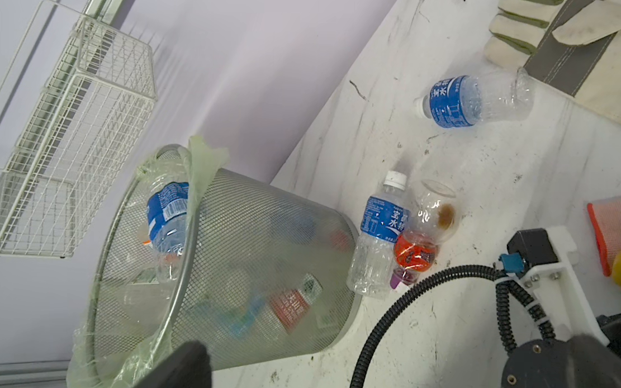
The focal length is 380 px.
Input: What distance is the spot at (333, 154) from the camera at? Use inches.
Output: 27.9 in
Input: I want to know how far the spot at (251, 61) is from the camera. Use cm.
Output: 68.3 cm
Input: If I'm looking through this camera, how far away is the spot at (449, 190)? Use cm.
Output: 47.1 cm
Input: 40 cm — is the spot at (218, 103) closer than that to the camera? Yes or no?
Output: no
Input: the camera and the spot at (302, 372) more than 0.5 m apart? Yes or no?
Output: yes
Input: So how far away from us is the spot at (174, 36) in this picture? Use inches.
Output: 24.4 in
